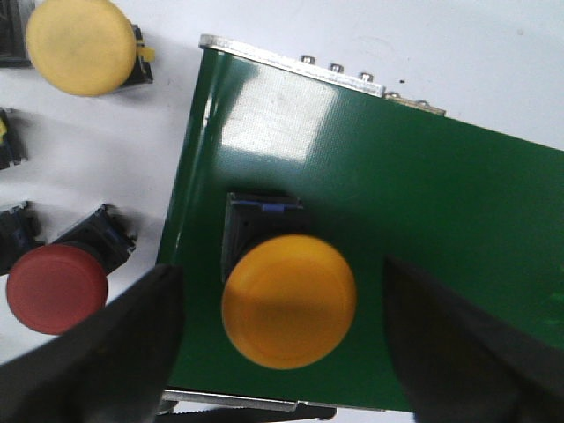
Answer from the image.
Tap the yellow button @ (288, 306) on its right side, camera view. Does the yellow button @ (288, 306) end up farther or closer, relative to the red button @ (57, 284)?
closer
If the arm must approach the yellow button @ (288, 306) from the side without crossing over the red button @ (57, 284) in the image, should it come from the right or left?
right
